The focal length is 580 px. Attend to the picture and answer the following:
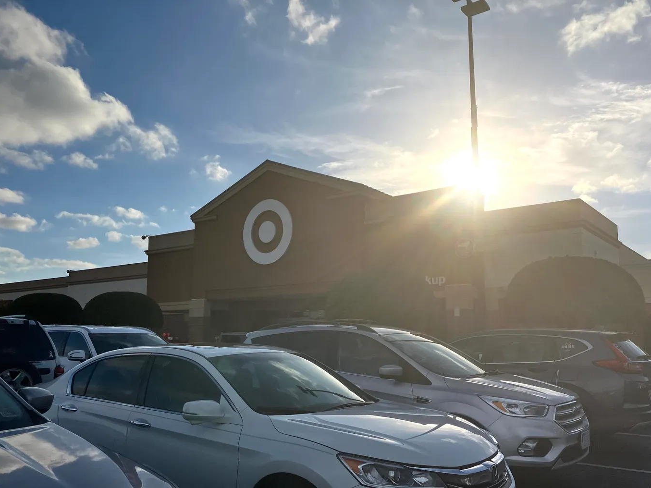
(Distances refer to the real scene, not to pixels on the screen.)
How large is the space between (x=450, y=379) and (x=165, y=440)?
330 centimetres

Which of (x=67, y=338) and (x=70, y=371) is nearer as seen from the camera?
(x=70, y=371)

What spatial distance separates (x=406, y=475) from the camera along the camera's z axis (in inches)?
135

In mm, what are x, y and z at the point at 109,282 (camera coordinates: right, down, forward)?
(-19271, 3404, 51818)

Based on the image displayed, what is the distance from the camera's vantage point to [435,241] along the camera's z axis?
2843 cm

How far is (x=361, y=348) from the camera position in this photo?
7169 mm

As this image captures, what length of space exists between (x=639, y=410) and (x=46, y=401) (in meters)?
7.35

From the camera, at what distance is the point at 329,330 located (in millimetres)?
7532

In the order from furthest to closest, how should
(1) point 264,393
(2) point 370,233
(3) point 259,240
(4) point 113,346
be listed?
(3) point 259,240, (2) point 370,233, (4) point 113,346, (1) point 264,393

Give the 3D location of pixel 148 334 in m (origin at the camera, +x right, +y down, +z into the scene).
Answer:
(-3.45, 1.76, 11.31)

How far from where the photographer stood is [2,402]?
354cm

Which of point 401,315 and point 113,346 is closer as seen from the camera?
point 113,346

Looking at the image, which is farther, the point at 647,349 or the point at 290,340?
the point at 647,349

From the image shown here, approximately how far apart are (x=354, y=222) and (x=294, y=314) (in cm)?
889

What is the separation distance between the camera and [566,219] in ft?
89.3

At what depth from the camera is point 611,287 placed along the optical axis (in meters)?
20.6

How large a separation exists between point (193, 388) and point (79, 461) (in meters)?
1.61

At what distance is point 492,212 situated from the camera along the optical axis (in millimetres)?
29551

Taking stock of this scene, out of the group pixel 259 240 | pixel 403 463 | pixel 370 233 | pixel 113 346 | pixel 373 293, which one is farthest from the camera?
pixel 259 240

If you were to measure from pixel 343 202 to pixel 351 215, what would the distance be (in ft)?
3.67

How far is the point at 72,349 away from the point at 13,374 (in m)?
2.28

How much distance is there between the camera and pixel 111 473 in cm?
288

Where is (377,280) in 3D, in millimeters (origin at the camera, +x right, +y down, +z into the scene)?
(1987, 1409, 22395)
